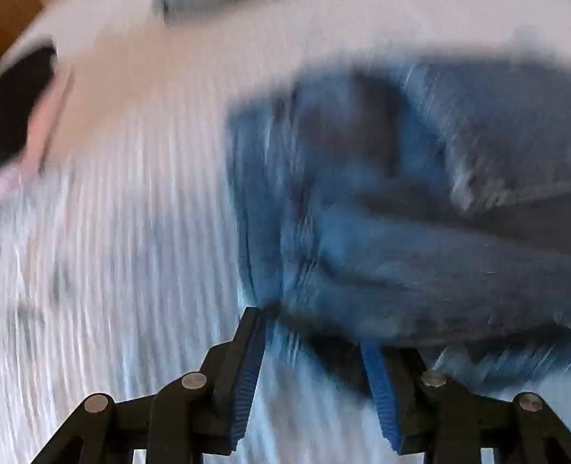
which one closer to camera, the spot at pixel <67, 119> or the spot at pixel <298, 176>?
The spot at pixel <298, 176>
What's the 3D distance the spot at pixel <102, 270> to the spot at pixel <298, 176>?
160 millimetres
Would you say the spot at pixel <274, 425> lies more than 100 millimetres from where the camera is? True or false?
True
In the actual world, the spot at pixel <367, 92> is how far from the spot at pixel <274, 425>?
174 millimetres
Camera-to-spot at pixel <367, 92> range?
139 millimetres
camera-to-spot at pixel <102, 270> minus camera-to-spot at pixel <519, 404>?
149 millimetres
